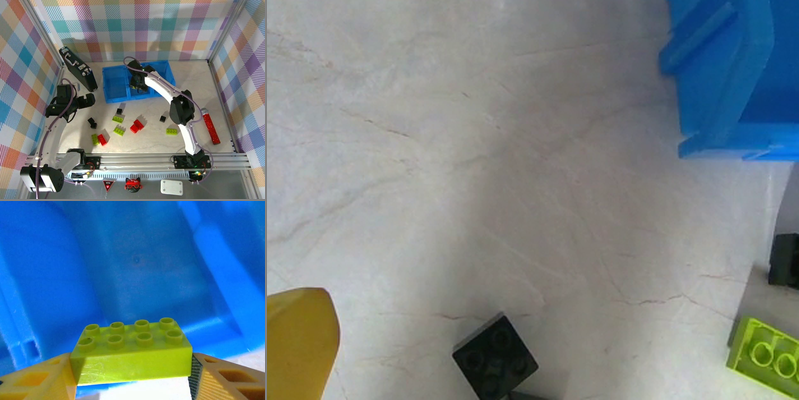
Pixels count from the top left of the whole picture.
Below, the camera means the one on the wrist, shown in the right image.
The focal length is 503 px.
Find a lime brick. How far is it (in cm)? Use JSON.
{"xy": [785, 363], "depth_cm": 28.9}
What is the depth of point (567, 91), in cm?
31.0
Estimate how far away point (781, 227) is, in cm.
32.0
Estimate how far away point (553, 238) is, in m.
0.287
